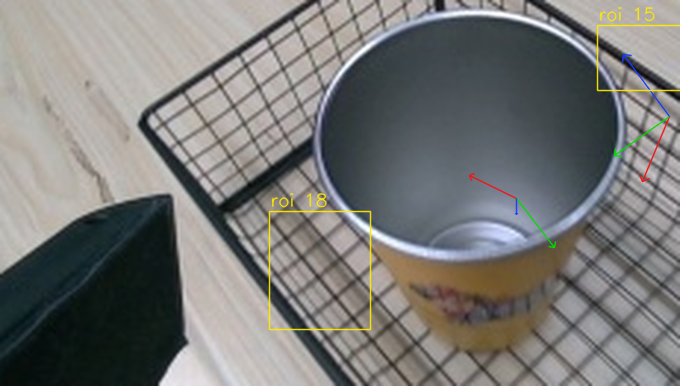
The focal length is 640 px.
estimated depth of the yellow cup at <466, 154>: 25 cm.
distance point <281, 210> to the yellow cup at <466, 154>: 10 cm.
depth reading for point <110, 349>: 8 cm.
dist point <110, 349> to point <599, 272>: 22 cm.
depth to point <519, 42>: 20 cm.
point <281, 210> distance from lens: 31 cm.
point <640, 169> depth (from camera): 28 cm.
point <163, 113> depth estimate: 36 cm.
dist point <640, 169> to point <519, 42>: 12 cm.
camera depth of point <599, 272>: 26 cm.
